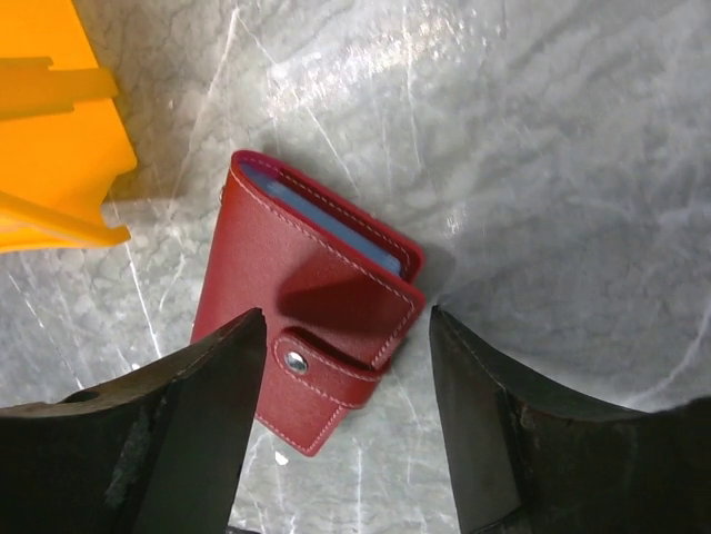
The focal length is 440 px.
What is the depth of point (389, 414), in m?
0.18
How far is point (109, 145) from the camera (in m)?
0.17
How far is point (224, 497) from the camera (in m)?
0.11
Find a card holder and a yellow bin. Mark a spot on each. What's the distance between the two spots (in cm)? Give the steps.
Card holder: at (339, 312), depth ≈ 14.1 cm
Yellow bin: at (64, 147), depth ≈ 15.0 cm
Difference across the image ≈ 11.1 cm
Depth difference = 15.0 − 14.1 = 0.9 cm
Distance = √(difference across the image² + depth difference²) = √(11.1² + 0.9²) = 11.1 cm
